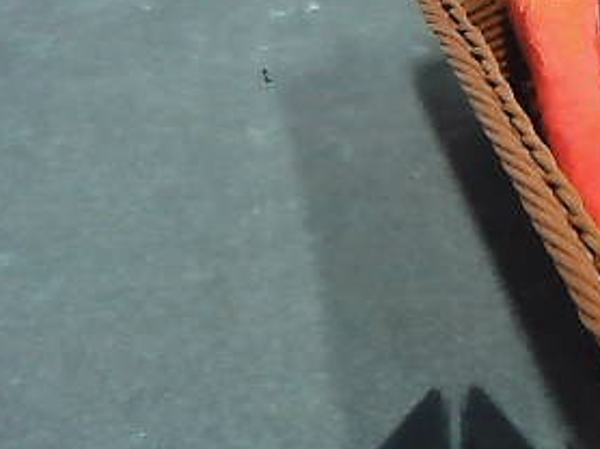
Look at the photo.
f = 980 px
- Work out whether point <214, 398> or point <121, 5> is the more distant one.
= point <121, 5>
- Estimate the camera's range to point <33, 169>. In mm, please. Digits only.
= 437
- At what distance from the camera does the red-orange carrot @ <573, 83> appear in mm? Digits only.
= 352
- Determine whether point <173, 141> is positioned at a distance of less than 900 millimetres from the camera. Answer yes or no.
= yes
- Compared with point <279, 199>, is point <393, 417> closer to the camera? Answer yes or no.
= yes
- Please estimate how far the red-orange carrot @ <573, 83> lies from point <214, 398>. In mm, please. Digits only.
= 169
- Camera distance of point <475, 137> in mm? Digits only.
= 425
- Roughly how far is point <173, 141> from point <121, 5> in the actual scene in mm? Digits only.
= 172
